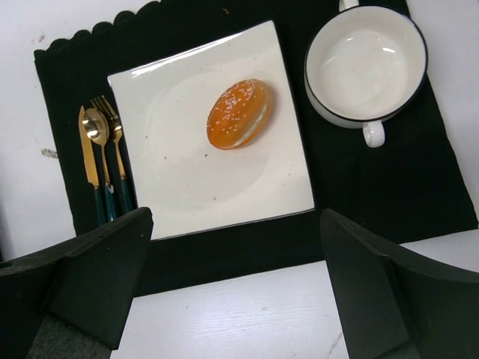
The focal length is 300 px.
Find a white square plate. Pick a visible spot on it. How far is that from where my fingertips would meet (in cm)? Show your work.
Where the fingertips would meet: at (234, 215), depth ≈ 14.9 cm
White square plate: at (198, 187), depth ≈ 35.0 cm
Forward = object depth - fingertip depth = 35.0 - 14.9 = 20.1 cm
Right of the fingertips ≈ -5.0 cm
Down from the fingertips ≈ -0.7 cm
Distance = √(forward² + right² + down²) = √(20.1² + (-5.0)² + (-0.7)²) = 20.7 cm
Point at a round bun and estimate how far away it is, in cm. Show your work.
Pixel: (240, 114)
Edge pixels: (217, 147), (261, 81)
Apparent span = √((261 - 217)² + (147 - 81)²) = 79 px
Physical span ≈ 8.3 cm
Distance from the camera = focal length × physical span / apparent span = 300 × 8.3 / 79 = 31.5 cm
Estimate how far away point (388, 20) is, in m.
0.27
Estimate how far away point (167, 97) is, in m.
0.36
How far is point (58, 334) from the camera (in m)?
0.08
